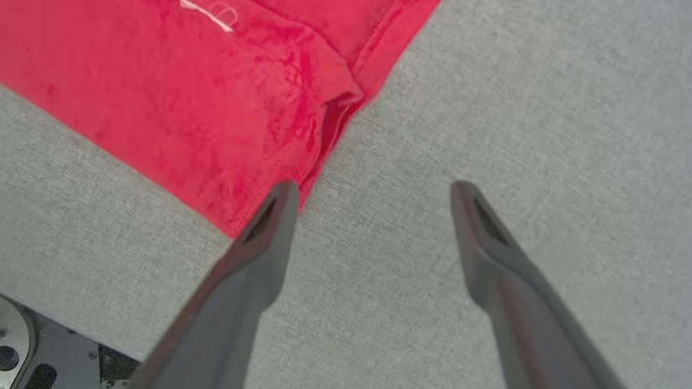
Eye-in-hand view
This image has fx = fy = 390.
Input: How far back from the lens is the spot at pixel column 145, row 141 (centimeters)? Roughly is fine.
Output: 17 cm
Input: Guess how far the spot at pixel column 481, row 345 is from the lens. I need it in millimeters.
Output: 213 mm
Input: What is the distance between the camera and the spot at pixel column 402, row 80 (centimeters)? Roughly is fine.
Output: 18 cm
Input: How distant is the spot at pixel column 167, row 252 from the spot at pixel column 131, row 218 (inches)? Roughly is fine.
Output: 1 in
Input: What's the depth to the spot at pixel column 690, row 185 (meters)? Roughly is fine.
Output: 0.21 m
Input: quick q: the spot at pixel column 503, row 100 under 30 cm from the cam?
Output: yes
